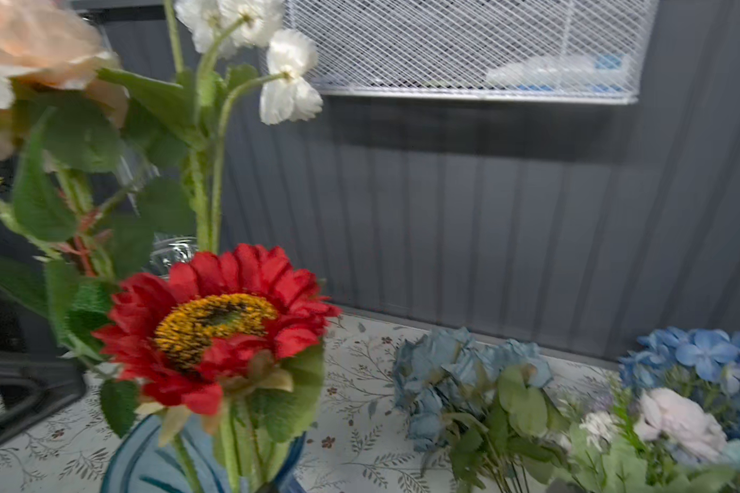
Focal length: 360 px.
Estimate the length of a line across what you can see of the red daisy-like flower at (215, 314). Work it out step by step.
Physical span: about 8.4 cm
Edge pixels: (124, 379), (290, 263)
Span in the image = sqrt((290 - 124)^2 + (379 - 263)^2) = 203 px
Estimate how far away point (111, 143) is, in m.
0.17
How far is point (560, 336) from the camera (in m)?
0.59
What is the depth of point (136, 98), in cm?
18.6
